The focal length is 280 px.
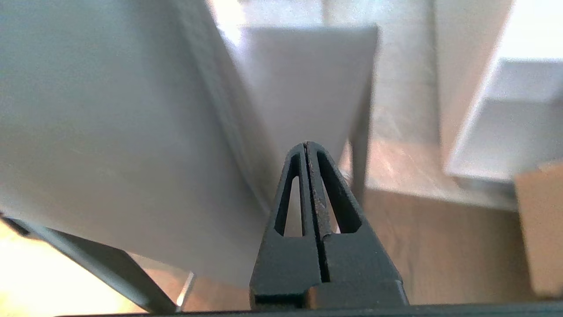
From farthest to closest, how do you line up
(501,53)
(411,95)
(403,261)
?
(411,95) → (403,261) → (501,53)

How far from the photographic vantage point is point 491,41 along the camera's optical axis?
2.033 ft

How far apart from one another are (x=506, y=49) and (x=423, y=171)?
418 millimetres

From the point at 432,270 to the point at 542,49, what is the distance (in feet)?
1.746

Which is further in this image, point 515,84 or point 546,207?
point 515,84

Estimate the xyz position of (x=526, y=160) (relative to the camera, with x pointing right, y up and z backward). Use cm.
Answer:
(67.2, 0.0, -76.9)

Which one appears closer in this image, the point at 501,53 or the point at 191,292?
the point at 501,53

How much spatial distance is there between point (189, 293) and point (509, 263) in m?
0.823

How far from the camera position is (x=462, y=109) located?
0.802 meters

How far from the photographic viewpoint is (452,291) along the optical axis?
0.671m

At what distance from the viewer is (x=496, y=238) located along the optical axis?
2.368 feet

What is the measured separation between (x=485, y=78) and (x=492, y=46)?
7.1 cm

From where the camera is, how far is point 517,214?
75.5cm

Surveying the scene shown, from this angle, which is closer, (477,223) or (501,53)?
(501,53)

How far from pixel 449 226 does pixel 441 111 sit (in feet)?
1.465

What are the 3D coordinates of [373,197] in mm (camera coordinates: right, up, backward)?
(279, -116, -865)

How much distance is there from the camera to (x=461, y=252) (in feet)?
2.363

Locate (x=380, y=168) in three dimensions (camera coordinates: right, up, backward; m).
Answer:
(0.321, -0.028, -0.929)

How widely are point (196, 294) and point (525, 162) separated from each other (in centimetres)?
97.1

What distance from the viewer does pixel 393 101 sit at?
1093 mm

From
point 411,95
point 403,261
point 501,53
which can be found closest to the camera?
point 501,53

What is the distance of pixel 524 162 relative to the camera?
76.7 cm

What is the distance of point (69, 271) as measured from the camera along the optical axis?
3.151ft
